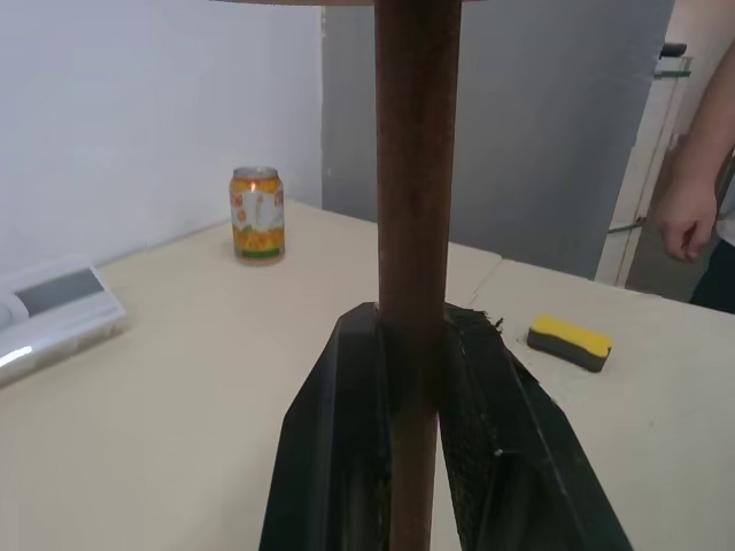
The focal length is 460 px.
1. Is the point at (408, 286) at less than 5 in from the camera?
yes
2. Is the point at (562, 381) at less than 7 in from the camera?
no
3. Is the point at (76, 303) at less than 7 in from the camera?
no
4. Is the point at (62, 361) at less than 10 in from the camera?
no
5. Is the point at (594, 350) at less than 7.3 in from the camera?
no
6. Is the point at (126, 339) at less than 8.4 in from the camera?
no
